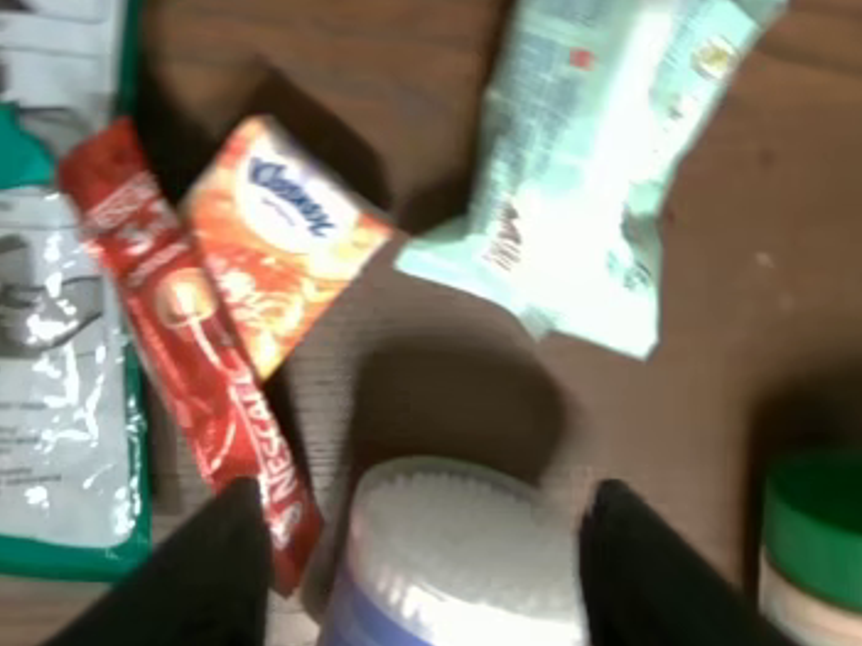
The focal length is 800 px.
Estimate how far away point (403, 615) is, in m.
0.210
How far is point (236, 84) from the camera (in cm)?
25.1
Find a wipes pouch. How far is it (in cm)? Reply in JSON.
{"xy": [644, 13], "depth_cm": 22.5}
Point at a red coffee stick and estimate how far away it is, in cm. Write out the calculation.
Position in the image: (136, 239)
Edges: (155, 380), (239, 340)
Size in pixels = √((239 − 155)² + (380 − 340)²) = 93 px
Physical size ≈ 2.6 cm
Depth = focal length × physical size ÷ size in pixels = 800 × 2.6 ÷ 93 = 22.4 cm
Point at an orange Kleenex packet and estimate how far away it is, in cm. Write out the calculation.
Position in the image: (291, 234)
Edges: (194, 184), (328, 303)
Size in pixels = √((328 − 194)² + (303 − 184)²) = 179 px
Physical size ≈ 5.1 cm
Depth = focal length × physical size ÷ size in pixels = 800 × 5.1 ÷ 179 = 22.8 cm
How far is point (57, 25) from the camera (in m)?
0.212
